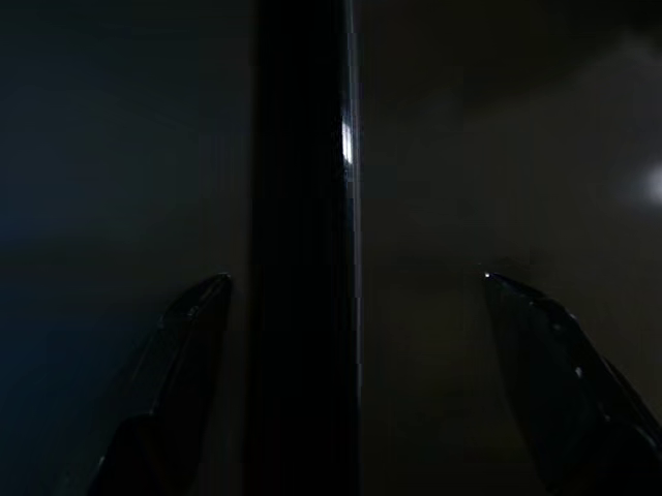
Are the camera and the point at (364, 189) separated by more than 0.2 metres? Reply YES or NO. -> NO.
